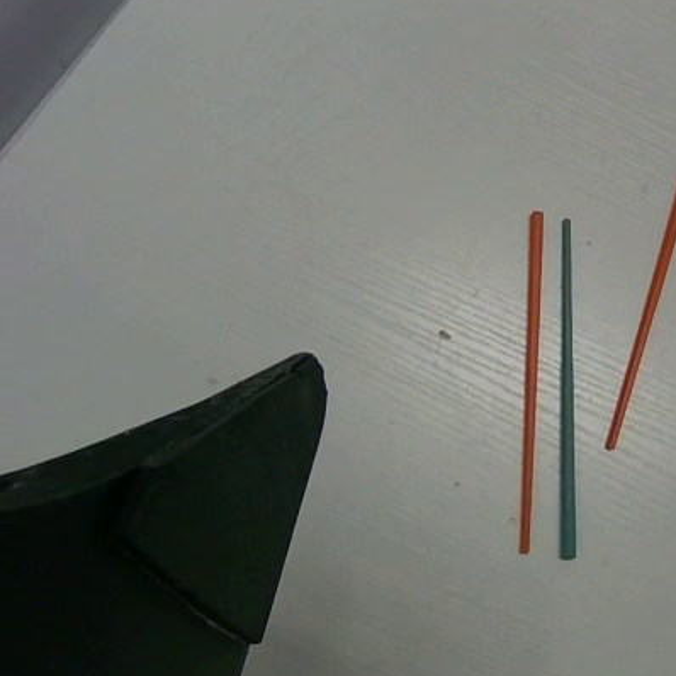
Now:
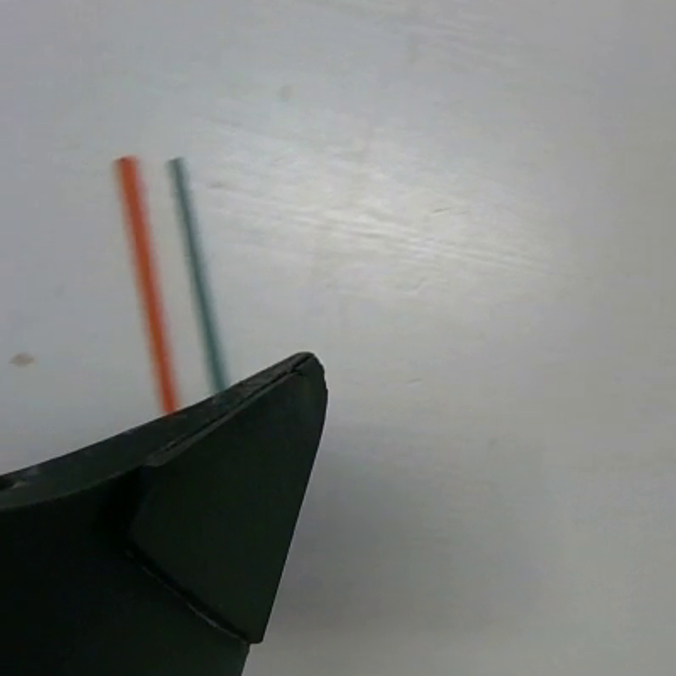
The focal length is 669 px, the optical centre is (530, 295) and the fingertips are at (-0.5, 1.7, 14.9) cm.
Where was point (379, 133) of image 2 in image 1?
out of view
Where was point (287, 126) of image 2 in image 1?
[642, 212]
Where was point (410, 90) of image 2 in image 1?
out of view
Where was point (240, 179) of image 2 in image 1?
[605, 241]
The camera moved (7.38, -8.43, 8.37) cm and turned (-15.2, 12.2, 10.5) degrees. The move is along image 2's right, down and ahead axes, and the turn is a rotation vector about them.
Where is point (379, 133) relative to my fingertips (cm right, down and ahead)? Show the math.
Match in image 1: out of view, so can't triangulate
Depth by eye ≈ 31.6 cm
Right of the camera = (x − centre x) × depth ÷ focal length = (379 − 530) × 31.6 ÷ 669 = -7.1 cm
Down from the camera = (y − centre y) × depth ÷ focal length = (133 − 295) × 31.6 ÷ 669 = -7.7 cm
From the fingertips = (right, down, depth) − fingertips = (-7.1, -7.7, 31.6) − (-0.5, 1.7, 14.9) = (-6.6, -9.4, 16.7) cm
Would closing now pinch that exact spot? no
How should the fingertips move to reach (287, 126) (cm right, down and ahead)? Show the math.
Match in image 1: (642, 212)
Lens distortion: small
Without the rotation = (642, 212) rotated by (15.2, -12.2, -10.5) degrees = (466, 16)
Parallax in x = 466 − 287 = 179 px
Pixels from centre = 466 − 530 = -64 px
Depth = (focal length × move right − pixels from centre × move ahead) ÷ parallax = (669 × 7.38 − (-64) × 8.37) ÷ 179 = (4937.22 − (-535.68)) ÷ 179 = 5472.9 ÷ 179 = 30.6 cm
Right of the camera = (x − centre x) × depth ÷ focal length = (287 − 530) × 30.6 ÷ 669 = -11.1 cm
Down from the camera = (y − centre y) × depth ÷ focal length = (126 − 295) × 30.6 ÷ 669 = -7.7 cm
From the fingertips = (right, down, depth) − fingertips = (-11.1, -7.7, 30.6) − (-0.5, 1.7, 14.9) = (-10.6, -9.4, 15.7) cm
Would closing now pinch that exact spot? no
